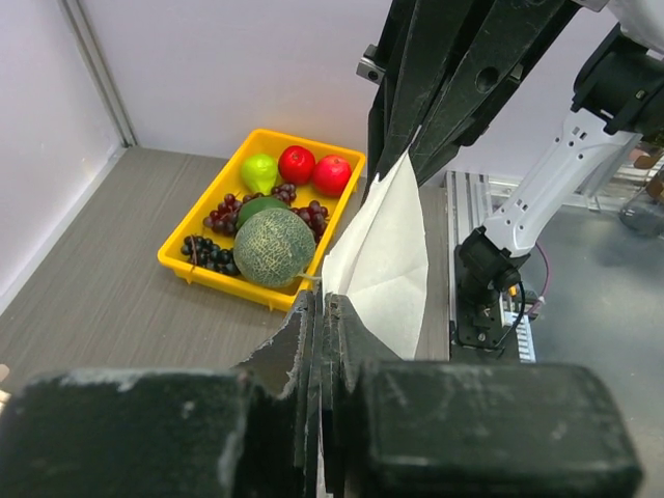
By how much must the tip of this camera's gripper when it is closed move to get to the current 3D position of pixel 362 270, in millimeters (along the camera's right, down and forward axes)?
(16, -10, 21)

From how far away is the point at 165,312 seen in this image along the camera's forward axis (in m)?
0.648

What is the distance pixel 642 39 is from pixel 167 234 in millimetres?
717

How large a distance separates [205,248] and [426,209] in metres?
0.428

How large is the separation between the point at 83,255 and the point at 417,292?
2.352 ft

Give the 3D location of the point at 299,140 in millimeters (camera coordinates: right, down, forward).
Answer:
(-69, -226, 835)

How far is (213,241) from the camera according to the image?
72.7 cm

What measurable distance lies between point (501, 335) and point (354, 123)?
1.598ft

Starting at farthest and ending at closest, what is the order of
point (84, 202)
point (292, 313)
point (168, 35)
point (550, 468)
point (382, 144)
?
point (84, 202), point (168, 35), point (382, 144), point (292, 313), point (550, 468)

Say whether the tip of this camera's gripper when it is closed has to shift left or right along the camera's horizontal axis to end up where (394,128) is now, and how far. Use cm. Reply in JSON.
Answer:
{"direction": "right", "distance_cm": 3.0}

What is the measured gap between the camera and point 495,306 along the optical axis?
0.660 m

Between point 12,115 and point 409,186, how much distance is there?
0.742 metres

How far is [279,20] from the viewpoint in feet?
2.268

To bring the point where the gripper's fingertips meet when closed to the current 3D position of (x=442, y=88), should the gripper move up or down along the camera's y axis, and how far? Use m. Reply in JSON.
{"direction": "up", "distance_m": 0.086}

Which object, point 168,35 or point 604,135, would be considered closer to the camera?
point 604,135

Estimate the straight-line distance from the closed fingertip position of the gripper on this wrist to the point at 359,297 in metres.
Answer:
0.024

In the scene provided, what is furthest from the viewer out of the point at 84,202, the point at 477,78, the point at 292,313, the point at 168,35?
the point at 84,202

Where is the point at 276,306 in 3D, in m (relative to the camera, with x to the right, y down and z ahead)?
(-0.089, 0.087, 0.640)

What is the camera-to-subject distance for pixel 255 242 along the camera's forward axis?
0.564 m

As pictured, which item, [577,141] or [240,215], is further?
[240,215]

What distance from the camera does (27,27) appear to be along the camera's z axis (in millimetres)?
649

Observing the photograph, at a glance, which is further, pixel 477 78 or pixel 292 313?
pixel 477 78

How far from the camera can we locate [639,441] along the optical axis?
3.1 cm

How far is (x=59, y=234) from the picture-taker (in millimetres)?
742

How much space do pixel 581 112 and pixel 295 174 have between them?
1.615 feet

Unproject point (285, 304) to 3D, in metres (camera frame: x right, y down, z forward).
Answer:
(-0.070, 0.080, 0.610)

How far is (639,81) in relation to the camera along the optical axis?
0.393 m
